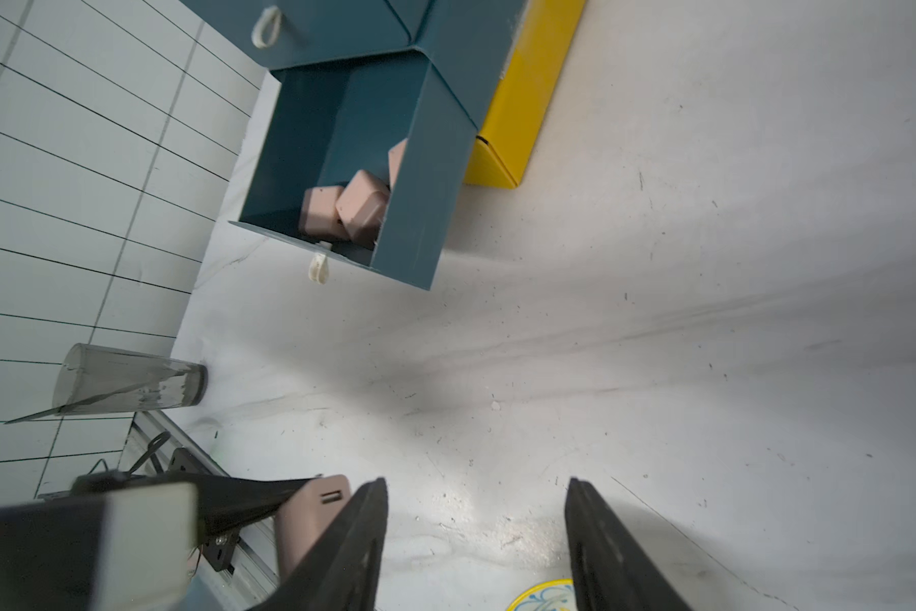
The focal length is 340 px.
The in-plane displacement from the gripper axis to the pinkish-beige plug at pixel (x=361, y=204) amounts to 90 mm to the left and 35 mm up.
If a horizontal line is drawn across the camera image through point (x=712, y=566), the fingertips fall above it.
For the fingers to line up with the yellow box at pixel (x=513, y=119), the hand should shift 28 mm to the right.
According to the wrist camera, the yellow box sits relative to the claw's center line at 90 mm up.
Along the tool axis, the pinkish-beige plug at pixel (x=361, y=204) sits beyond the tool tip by 202 mm.
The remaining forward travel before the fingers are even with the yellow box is 249 mm.
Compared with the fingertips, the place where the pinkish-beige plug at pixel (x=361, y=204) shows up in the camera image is higher.
